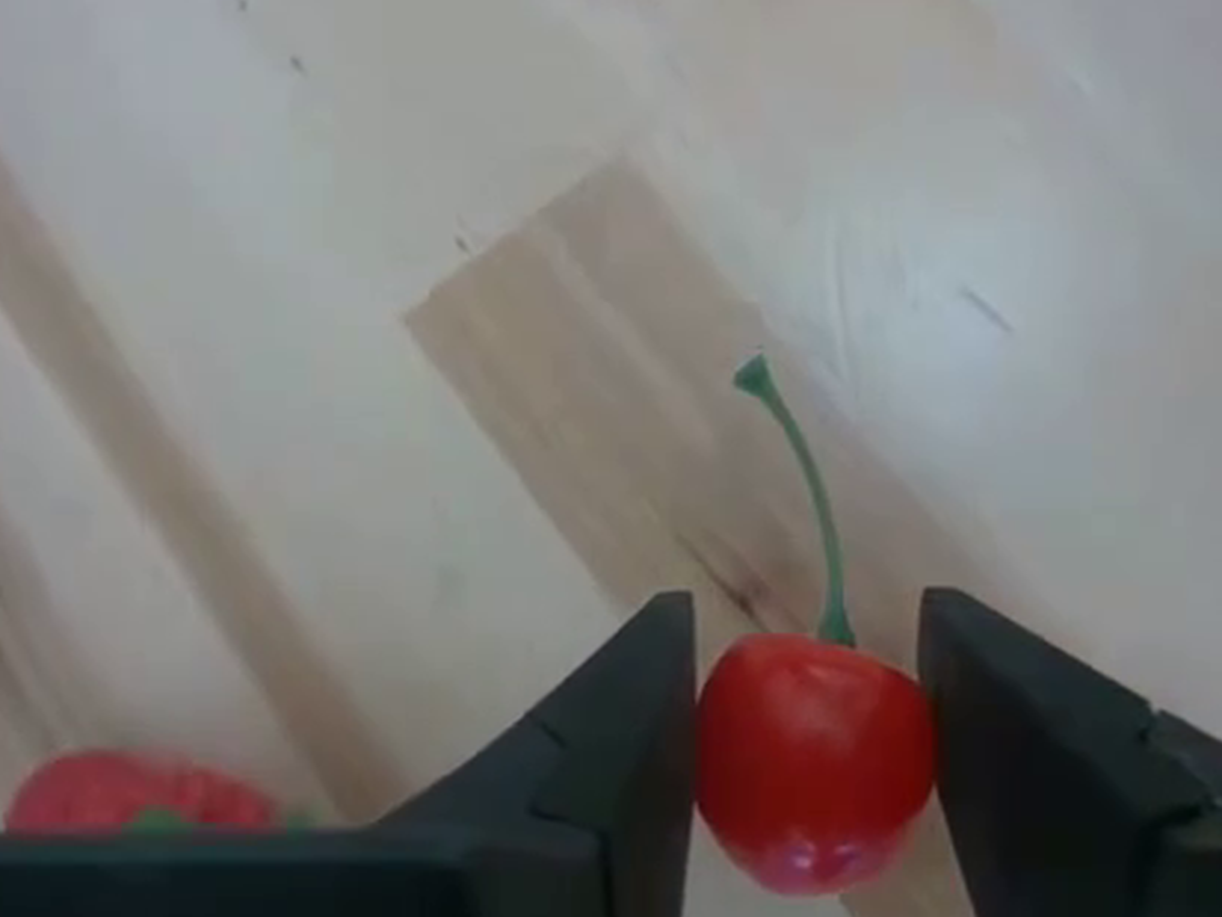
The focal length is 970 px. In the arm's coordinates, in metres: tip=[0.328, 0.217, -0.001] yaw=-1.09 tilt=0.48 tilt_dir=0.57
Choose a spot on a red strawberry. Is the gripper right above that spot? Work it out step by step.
Red strawberry: pixel (93, 791)
Where the gripper would land: (810, 626)
Error right in the image ≈ -0.082 m
Error up in the image ≈ -0.018 m
Image right, in the arm's axes = (cos(yaw), sin(yaw)) = (cos(-1.09), sin(-1.09)) = (0.462, -0.887)
Image up, in the arm's axes = (-sin(yaw), cos(yaw)) = (0.887, 0.462)
Move = error right × image right + error up × image up = -0.082 × (0.462, -0.887) + (-0.018) × (0.887, 0.462) = (-0.054, 0.064) m
New position = tip + move = (0.328, 0.217) + (-0.054, 0.064) = (0.274, 0.281) m
Length of the move = √((-0.054)² + 0.064²) = 0.084 m
Lined up (within 0.02 m)? 0.084 ≥ 0.02, so no
